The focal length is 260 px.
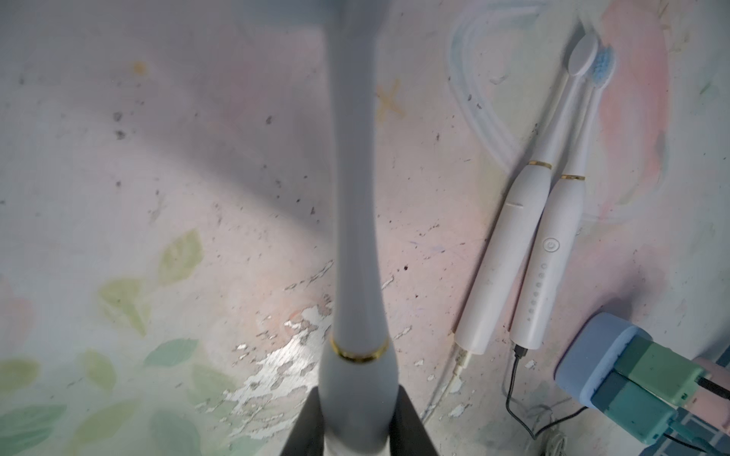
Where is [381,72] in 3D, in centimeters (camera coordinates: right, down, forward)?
(1.3, -8.5, 13.5)

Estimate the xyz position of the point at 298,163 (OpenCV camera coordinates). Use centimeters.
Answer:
(-3.1, -4.0, 13.5)

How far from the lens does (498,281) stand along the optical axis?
0.606 ft

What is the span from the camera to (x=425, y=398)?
23.0 centimetres

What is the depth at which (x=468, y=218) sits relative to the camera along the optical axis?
0.18 m

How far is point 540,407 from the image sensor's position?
1.009 feet

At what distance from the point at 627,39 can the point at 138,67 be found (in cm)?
30.0

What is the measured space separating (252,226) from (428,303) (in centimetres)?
13.6

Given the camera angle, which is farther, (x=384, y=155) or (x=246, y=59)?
(x=384, y=155)

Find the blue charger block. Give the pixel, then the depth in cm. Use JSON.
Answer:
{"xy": [593, 355], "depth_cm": 26.8}

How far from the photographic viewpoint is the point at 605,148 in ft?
0.69

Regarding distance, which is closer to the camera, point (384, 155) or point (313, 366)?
point (384, 155)

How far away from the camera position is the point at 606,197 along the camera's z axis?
229 mm

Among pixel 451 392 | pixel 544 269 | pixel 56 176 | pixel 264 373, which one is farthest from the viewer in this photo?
pixel 451 392

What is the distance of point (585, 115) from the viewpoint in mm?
179

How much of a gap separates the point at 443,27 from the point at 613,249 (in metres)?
0.27

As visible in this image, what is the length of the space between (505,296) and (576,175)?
0.10 metres

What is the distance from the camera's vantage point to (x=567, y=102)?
0.17 metres
